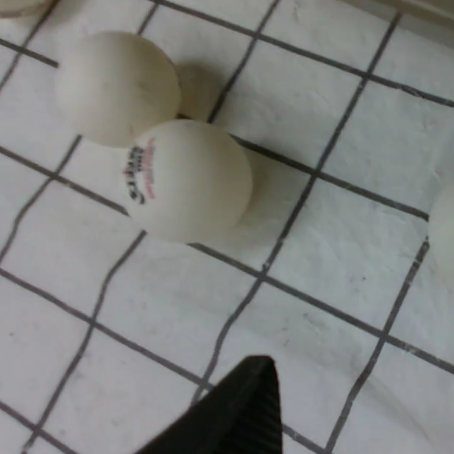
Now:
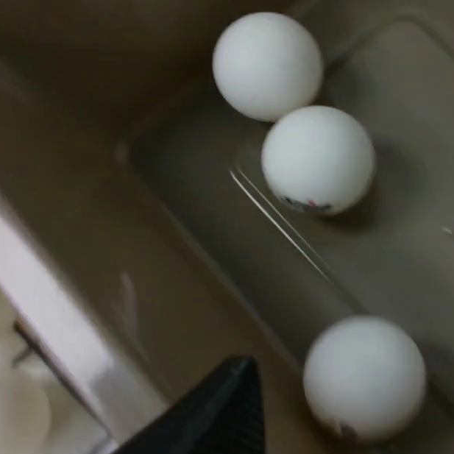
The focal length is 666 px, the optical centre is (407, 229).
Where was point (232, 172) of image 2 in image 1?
out of view
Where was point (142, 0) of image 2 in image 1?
out of view
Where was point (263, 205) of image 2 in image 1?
out of view
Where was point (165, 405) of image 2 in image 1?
on the gripper
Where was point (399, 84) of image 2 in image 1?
out of view
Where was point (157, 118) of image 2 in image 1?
out of view
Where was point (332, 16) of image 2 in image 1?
out of view
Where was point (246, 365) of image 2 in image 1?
on the gripper
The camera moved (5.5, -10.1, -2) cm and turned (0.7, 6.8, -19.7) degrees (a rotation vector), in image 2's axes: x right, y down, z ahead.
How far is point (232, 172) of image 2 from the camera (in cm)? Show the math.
In image 1: out of view, so can't triangulate
Estimated depth: about 26.9 cm
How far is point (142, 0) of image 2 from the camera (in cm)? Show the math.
In image 1: out of view, so can't triangulate
Estimated depth: about 24.7 cm
